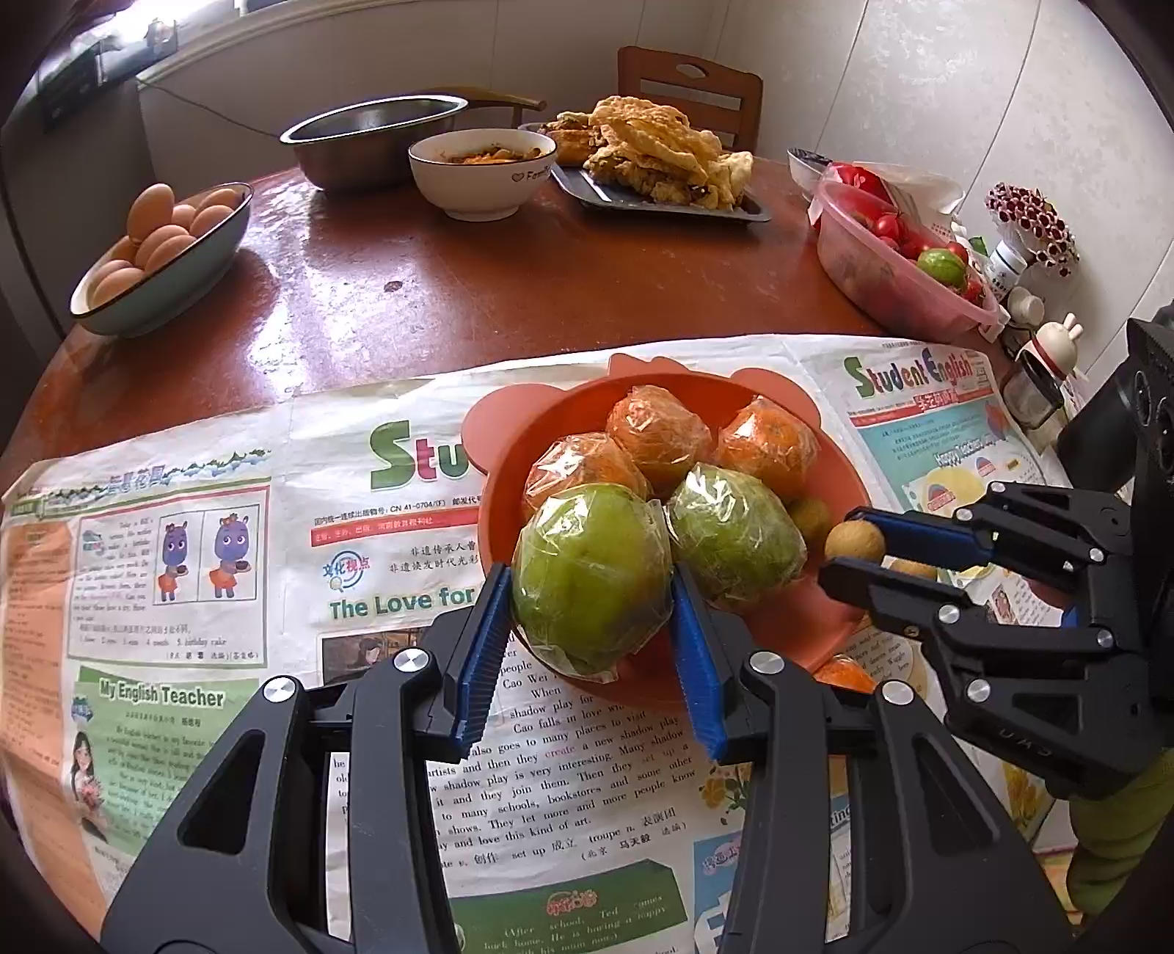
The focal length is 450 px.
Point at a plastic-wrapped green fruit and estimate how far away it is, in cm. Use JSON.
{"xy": [593, 558], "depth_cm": 10.1}
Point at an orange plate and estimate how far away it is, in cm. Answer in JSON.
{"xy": [515, 422], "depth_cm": 16.5}
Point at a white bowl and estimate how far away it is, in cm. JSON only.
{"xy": [470, 194], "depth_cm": 26.8}
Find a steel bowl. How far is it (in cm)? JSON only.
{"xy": [356, 147], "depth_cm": 26.9}
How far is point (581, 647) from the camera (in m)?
0.10
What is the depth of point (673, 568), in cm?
11.6
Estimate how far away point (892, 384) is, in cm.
26.0
